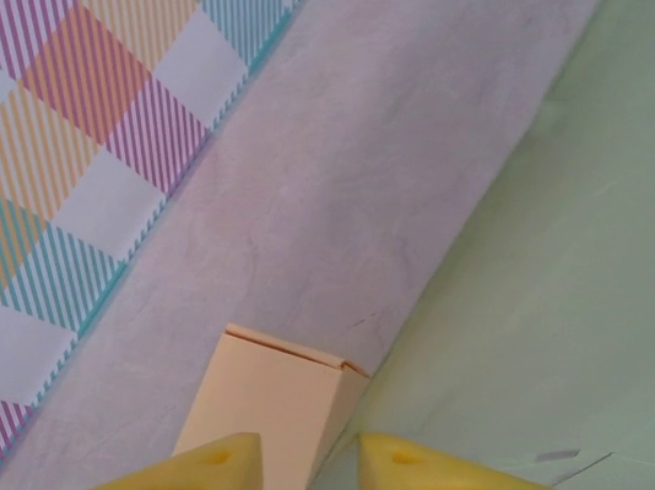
**Along the approach direction, how far must the gripper still advance to reach the tan box at column 276, row 388? Use cm. Digits only.**
17.7

**What side-to-side motion aligns the claw with the tan box at column 276, row 388? Use cm. Digits only. Use signs: + is left.**
1.9

